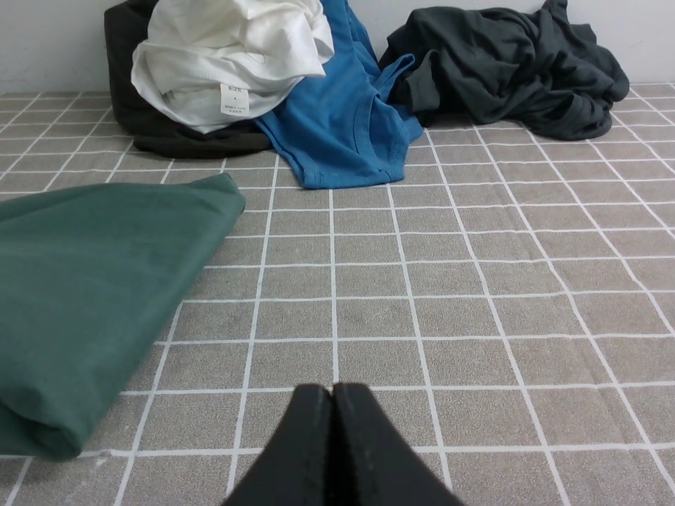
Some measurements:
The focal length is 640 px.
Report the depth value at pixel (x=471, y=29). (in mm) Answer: 597 mm
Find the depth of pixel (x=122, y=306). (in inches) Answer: 13.3 in
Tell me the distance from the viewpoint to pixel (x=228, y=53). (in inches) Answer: 22.4 in
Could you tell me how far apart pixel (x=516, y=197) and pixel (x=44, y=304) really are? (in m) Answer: 0.352 m
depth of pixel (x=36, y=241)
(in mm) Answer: 398 mm
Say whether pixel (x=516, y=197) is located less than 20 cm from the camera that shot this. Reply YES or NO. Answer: NO
